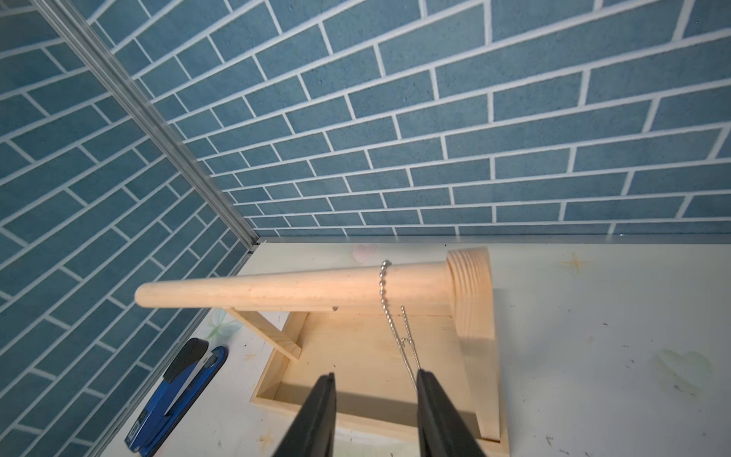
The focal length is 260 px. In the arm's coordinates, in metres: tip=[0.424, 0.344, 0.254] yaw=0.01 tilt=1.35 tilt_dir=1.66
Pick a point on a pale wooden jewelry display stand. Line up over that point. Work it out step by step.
Pale wooden jewelry display stand: at (341, 341)
Where the gripper would land: below the image
Gap right in the image: about -0.130 m
Gap up in the image: about 0.166 m
Image right, in the arm's axes = (cos(yaw), sin(yaw)) = (cos(0.01), sin(0.01)) = (1.000, 0.010)
Image up, in the arm's axes = (-sin(yaw), cos(yaw)) = (-0.010, 1.000)
Move = gap right * image right + gap up * image up = -0.130 * (1.000, 0.010) + 0.166 * (-0.010, 1.000) = (-0.132, 0.165) m
Goal = tip + move = (0.424, 0.344) + (-0.132, 0.165) = (0.292, 0.509) m
Length of the move = sqrt((-0.132)^2 + 0.165^2) = 0.211 m
Already lined up (within 0.02 m)? 0.211 >= 0.02, so no
